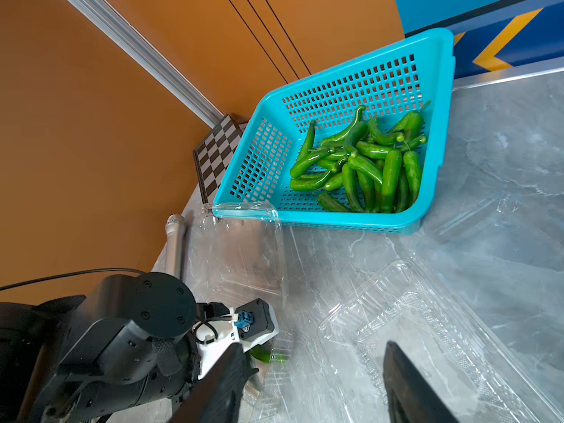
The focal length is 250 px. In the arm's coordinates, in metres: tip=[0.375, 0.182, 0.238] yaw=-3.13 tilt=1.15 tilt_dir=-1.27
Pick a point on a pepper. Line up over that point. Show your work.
Pepper: at (392, 162)
Where the gripper would land: (432, 382)
Gap right in the picture ≈ 0.016 m, ignoring height (the point only appears left of the landing spot because of the viewpoint)
Gap up in the picture ≈ 0.229 m
Picture right, in the arm's axes = (cos(yaw), sin(yaw)) = (cos(-3.13), sin(-3.13)) = (-1.000, -0.012)
Picture up, in the arm's axes = (-sin(yaw), cos(yaw)) = (0.012, -1.000)
Move = gap right × picture right + gap up × picture up = 0.016 × (-1.000, -0.012) + 0.229 × (0.012, -1.000) = (-0.013, -0.229) m
Target = tip + move = (0.375, 0.182) + (-0.013, -0.229) = (0.362, -0.047) m
Length of the move = √((-0.013)² + (-0.229)²) = 0.229 m
Already lined up (within 0.02 m)? 0.229 ≥ 0.02, so no
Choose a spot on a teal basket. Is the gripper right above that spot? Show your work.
Teal basket: at (400, 76)
Where the gripper would land: (432, 382)
Gap right in the picture ≈ 0.055 m, ignoring height (the point only appears left of the landing spot because of the viewpoint)
Gap up in the picture ≈ 0.356 m
Picture right, in the arm's axes = (cos(yaw), sin(yaw)) = (cos(-3.13), sin(-3.13)) = (-1.000, -0.012)
Picture up, in the arm's axes = (-sin(yaw), cos(yaw)) = (0.012, -1.000)
Move = gap right × picture right + gap up × picture up = 0.055 × (-1.000, -0.012) + 0.356 × (0.012, -1.000) = (-0.051, -0.357) m
Target = tip + move = (0.375, 0.182) + (-0.051, -0.357) = (0.324, -0.175) m
Length of the move = √((-0.051)² + (-0.357)²) = 0.361 m
Lined up (within 0.02 m)? 0.361 ≥ 0.02, so no
